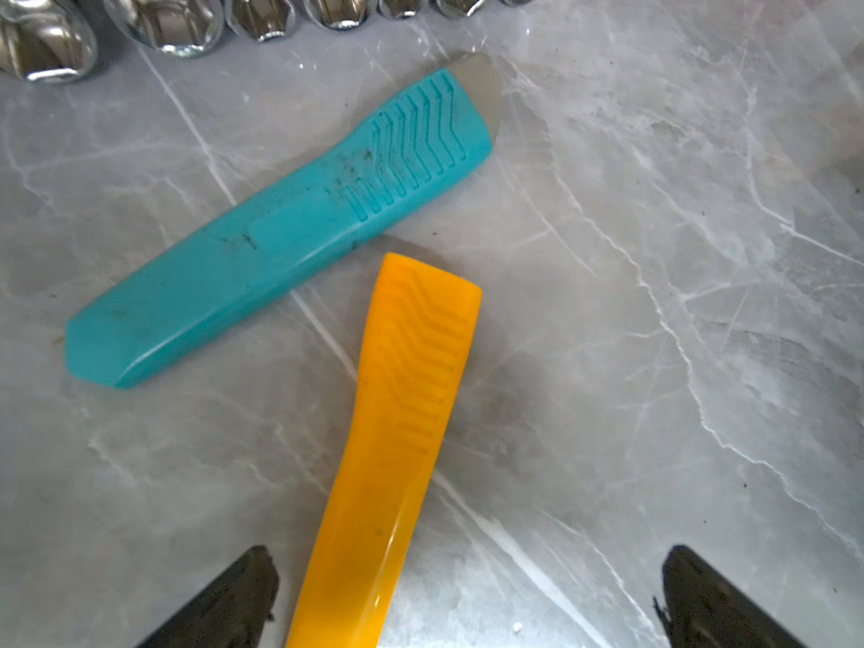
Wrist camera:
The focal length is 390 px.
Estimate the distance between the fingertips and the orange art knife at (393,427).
about 43 millimeters
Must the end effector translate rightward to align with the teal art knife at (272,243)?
no
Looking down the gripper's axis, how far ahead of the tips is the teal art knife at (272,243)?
about 55 millimeters
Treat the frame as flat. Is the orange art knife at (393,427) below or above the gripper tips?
above
